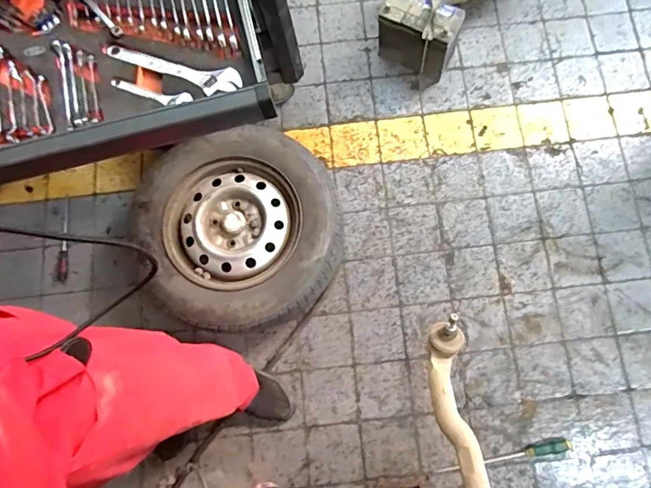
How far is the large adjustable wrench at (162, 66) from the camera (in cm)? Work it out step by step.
Edge pixels: (103, 51), (242, 80)
Physical size across the line of sight ≈ 23.6 cm
Size in the image = √((242 - 103)² + (80 - 51)²) = 142 px
Focal length ≈ 460 px
Distance = focal length × physical size / size in the image = 460 × 23.6 / 142 = 76.5 cm
